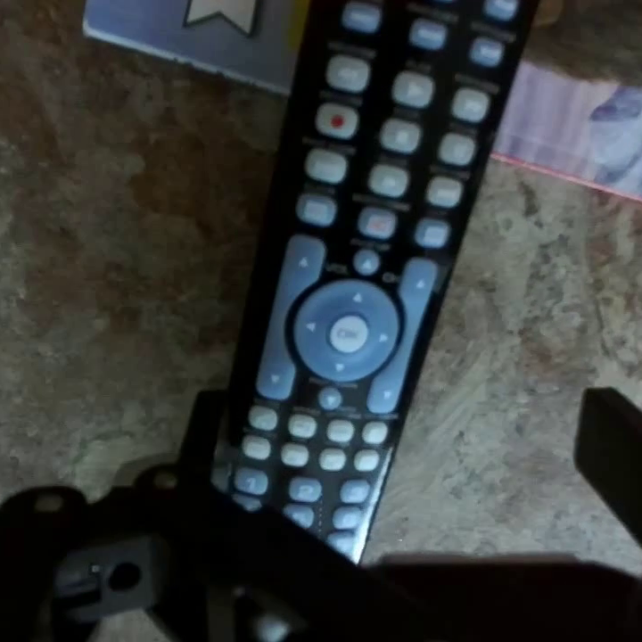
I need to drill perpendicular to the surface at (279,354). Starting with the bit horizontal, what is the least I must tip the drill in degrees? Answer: Approx. 75°
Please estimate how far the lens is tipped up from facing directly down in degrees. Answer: Approx. 25°
